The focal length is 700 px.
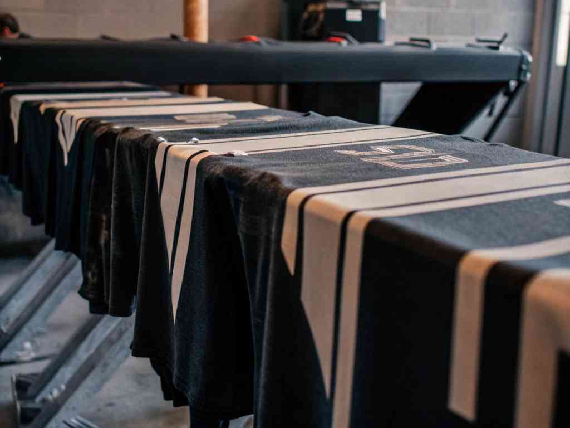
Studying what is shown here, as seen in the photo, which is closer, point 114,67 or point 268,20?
point 114,67

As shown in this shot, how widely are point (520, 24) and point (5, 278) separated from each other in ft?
12.0

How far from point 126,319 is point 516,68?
2375 mm

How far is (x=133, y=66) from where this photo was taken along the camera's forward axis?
236 cm

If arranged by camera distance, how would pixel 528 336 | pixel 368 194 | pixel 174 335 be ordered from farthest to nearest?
pixel 174 335 → pixel 368 194 → pixel 528 336

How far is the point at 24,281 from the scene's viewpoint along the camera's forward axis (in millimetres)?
2164

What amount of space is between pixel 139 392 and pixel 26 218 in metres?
1.64

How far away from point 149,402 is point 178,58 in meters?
1.16

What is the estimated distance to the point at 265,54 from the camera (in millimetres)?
2580

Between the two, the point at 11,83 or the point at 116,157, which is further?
the point at 11,83

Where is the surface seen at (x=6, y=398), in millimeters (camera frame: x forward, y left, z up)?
(1967, 779, -515)

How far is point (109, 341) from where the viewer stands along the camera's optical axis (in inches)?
57.5

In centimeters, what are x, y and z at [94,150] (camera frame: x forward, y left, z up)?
(113, 31, 10)

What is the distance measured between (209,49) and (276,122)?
4.63 ft

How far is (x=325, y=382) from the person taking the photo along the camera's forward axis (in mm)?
583

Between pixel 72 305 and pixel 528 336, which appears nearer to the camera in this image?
pixel 528 336

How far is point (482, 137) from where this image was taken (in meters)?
4.43

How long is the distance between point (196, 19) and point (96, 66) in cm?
49

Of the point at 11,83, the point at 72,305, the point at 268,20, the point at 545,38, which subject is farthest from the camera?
the point at 545,38

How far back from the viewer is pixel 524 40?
4812 mm

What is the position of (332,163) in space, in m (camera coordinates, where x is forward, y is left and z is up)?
(0.82, -0.05, 0.06)

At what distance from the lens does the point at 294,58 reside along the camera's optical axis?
8.64 feet

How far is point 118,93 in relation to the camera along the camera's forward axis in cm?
196
